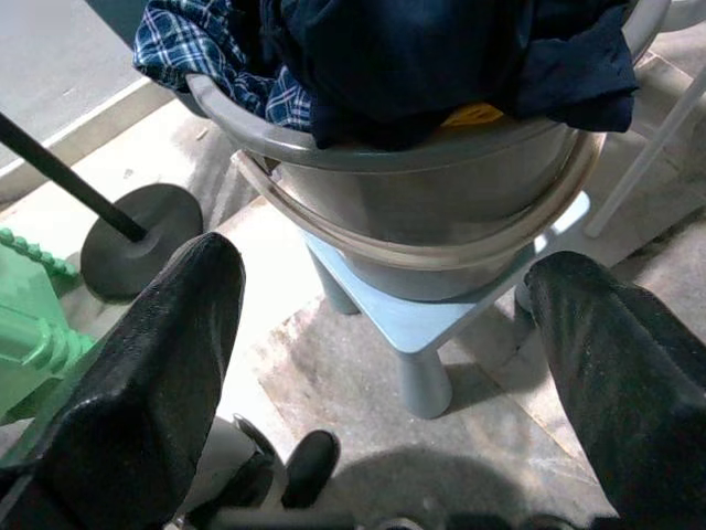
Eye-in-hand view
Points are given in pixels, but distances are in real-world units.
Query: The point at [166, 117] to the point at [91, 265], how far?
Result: 0.451 m.
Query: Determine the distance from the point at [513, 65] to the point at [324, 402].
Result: 0.669 m.
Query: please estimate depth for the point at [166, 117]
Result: 1.188 m.
